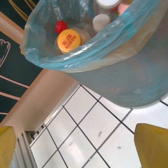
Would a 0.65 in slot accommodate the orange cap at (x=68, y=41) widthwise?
No.

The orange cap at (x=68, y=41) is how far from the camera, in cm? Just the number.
19.0

